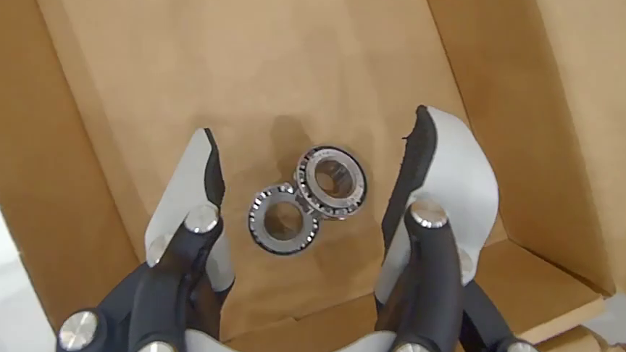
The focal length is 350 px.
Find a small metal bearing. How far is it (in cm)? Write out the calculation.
Position in the image: (288, 242)
Opposite edges: (259, 193), (301, 250)
Apparent span = √((301 − 259)² + (250 − 193)²) = 71 px
True span ≈ 3.5 cm
Distance from the camera = focal length × true span ÷ apparent span = 350 × 3.5 ÷ 71 = 17.3 cm
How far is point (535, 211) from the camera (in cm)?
14.9
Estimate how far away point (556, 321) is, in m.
0.125
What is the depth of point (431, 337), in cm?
6.0
